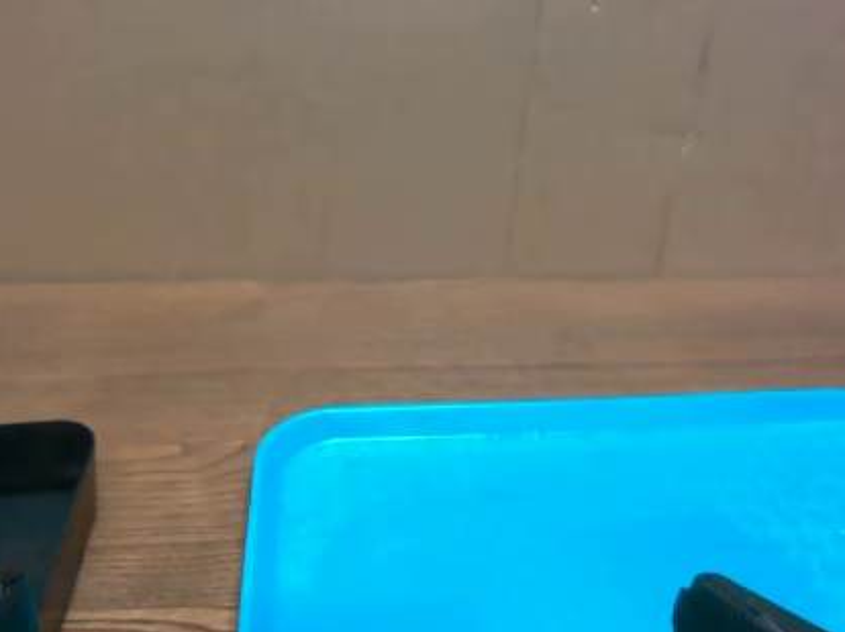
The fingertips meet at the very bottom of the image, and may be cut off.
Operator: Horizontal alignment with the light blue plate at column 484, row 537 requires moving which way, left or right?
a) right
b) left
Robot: a
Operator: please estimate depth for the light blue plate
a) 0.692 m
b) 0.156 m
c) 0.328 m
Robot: c
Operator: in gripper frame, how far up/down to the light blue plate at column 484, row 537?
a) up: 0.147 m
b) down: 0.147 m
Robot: b
